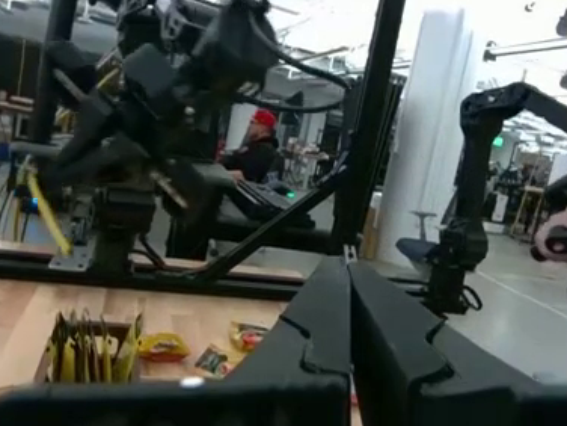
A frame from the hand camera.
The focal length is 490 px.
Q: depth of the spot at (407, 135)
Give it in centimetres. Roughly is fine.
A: 347cm
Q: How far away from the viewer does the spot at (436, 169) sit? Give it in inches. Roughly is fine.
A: 135in
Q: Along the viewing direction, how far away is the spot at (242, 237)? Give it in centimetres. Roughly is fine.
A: 103cm
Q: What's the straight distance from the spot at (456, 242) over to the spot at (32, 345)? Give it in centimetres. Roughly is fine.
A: 66cm
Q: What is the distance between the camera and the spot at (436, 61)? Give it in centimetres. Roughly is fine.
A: 337cm
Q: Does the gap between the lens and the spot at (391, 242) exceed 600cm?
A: Nope
